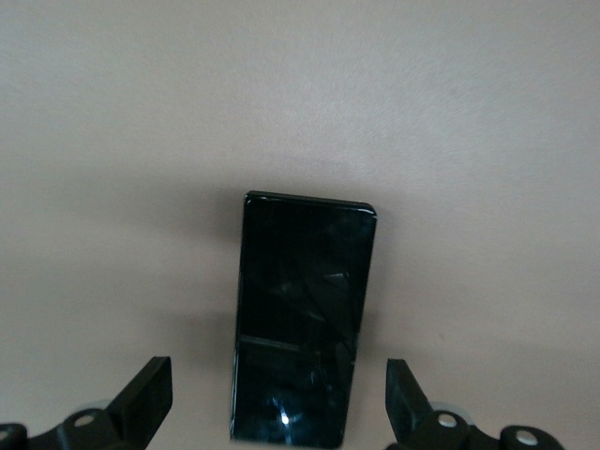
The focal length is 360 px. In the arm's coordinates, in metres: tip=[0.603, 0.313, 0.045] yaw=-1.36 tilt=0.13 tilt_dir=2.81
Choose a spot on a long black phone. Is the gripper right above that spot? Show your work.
Long black phone: pixel (302, 314)
Where the gripper would land: (288, 327)
Error right in the picture ~ 0.008 m
Error up in the picture ~ 0.008 m
Picture right, in the arm's axes = (cos(yaw), sin(yaw)) = (cos(-1.36), sin(-1.36)) = (0.209, -0.978)
Picture up, in the arm's axes = (-sin(yaw), cos(yaw)) = (0.978, 0.209)
Move = error right * picture right + error up * picture up = 0.008 * (0.209, -0.978) + 0.008 * (0.978, 0.209) = (0.009, -0.006) m
New position = tip + move = (0.603, 0.313) + (0.009, -0.006) = (0.612, 0.307) m
Length of the move = sqrt(0.009**2 + (-0.006)**2) = 0.011 m
Lined up (within 0.02 m)? 0.011 < 0.02, so yes
